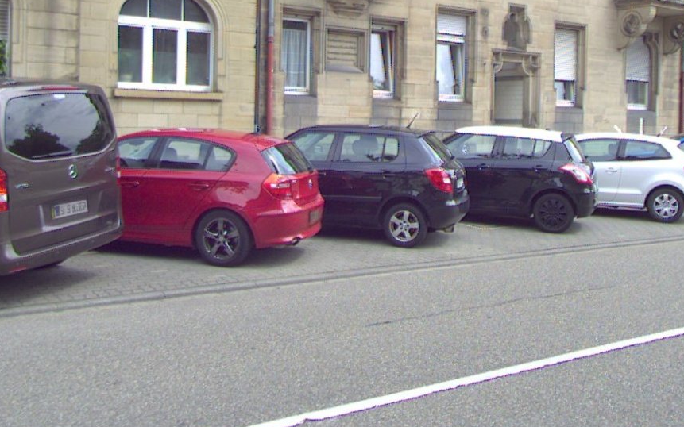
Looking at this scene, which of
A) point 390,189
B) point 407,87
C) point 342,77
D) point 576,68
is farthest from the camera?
point 576,68

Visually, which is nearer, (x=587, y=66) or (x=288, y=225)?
(x=288, y=225)

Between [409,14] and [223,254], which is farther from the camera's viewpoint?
[409,14]

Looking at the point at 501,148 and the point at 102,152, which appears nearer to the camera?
the point at 102,152

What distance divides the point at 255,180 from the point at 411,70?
10107 mm

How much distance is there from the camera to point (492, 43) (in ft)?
63.6

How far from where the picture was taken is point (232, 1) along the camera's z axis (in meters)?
14.9

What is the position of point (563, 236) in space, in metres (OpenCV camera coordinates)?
(3.07, 0.30, 11.12)

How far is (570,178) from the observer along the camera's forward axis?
12.0 metres

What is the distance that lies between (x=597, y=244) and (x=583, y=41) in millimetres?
12178

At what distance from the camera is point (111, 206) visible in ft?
25.3

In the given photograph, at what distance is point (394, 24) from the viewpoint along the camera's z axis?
691 inches

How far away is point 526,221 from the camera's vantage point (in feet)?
40.7

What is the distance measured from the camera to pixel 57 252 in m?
8.16

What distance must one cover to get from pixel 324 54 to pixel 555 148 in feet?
20.4

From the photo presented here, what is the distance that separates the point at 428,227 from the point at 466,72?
881 cm

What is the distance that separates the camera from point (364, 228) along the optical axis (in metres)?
10.7

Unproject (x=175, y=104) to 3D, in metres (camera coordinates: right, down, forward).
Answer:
(-3.15, -1.97, 14.45)

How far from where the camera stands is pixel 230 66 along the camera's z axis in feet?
49.3

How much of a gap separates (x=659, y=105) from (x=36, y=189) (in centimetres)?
2115

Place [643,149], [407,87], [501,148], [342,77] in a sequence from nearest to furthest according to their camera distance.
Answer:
1. [501,148]
2. [643,149]
3. [342,77]
4. [407,87]

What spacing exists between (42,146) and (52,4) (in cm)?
681

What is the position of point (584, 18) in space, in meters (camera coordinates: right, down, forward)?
(6.61, -5.14, 21.31)
